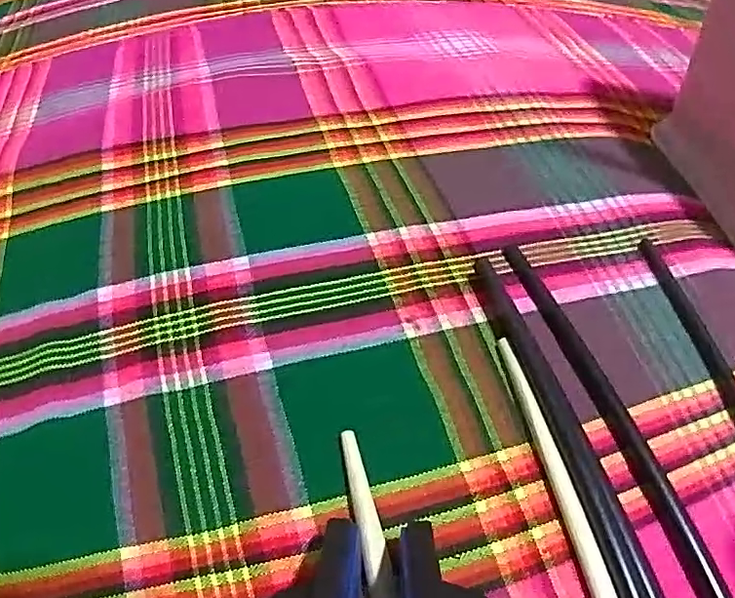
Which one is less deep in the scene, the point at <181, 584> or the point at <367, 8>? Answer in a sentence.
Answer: The point at <181, 584> is nearer the lens.
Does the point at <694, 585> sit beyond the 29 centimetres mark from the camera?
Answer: Nope.
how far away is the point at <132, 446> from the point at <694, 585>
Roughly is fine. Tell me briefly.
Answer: roughly 14 centimetres
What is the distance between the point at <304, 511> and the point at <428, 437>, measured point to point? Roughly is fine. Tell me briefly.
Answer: Around 4 centimetres, point to point.
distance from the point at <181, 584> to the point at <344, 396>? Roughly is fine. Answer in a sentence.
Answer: It's about 6 centimetres.
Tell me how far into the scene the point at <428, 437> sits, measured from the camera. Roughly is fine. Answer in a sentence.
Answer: That's 14 centimetres.
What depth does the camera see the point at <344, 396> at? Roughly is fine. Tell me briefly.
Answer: Around 15 centimetres.
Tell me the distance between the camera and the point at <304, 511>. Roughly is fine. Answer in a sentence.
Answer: It's 13 centimetres away.
